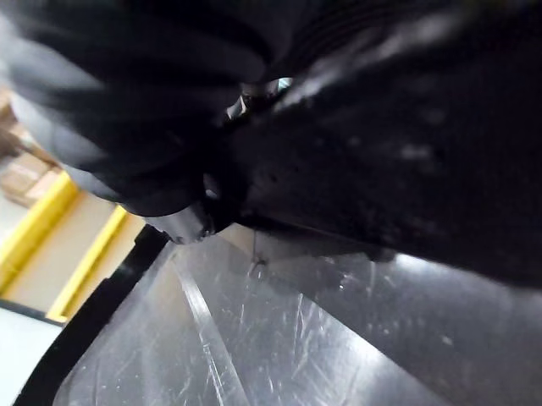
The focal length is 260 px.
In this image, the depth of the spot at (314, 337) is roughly 0.08 meters.
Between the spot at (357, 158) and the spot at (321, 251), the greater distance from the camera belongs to the spot at (321, 251).
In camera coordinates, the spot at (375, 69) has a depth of 0.05 meters.
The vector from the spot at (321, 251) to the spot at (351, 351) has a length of 0.03 meters.
